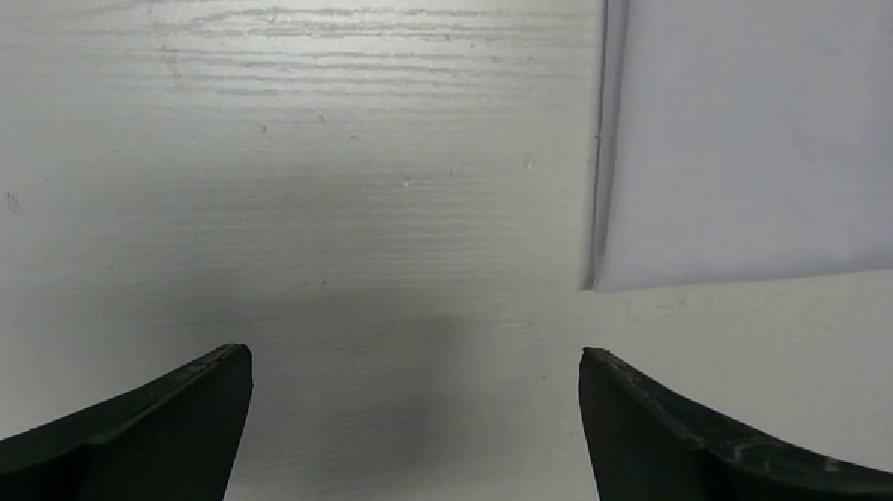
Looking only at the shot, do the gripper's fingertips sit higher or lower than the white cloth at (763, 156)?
Lower
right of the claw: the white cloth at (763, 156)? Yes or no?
Yes
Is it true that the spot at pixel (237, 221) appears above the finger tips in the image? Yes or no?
Yes
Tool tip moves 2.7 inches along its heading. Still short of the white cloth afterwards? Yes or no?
Yes
